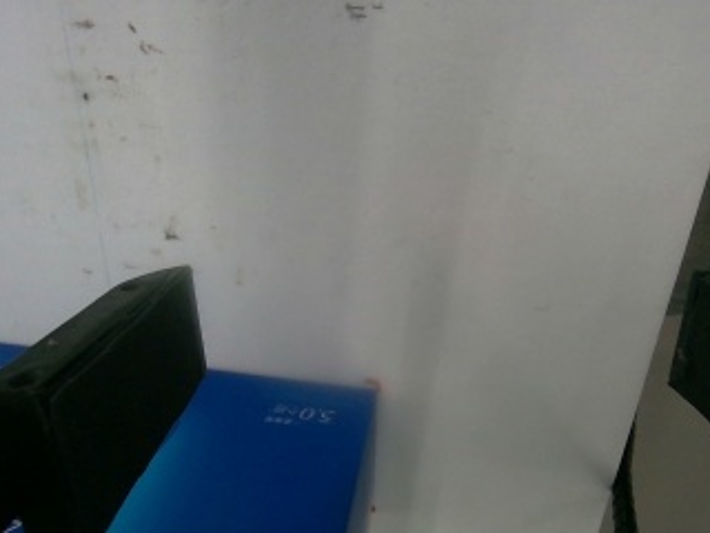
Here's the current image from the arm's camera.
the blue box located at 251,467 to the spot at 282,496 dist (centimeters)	2
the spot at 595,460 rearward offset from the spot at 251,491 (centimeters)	6
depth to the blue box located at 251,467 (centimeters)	22
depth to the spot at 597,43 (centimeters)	19
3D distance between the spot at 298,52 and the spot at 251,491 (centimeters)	19
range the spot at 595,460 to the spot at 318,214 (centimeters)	21
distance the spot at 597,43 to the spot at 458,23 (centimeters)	6
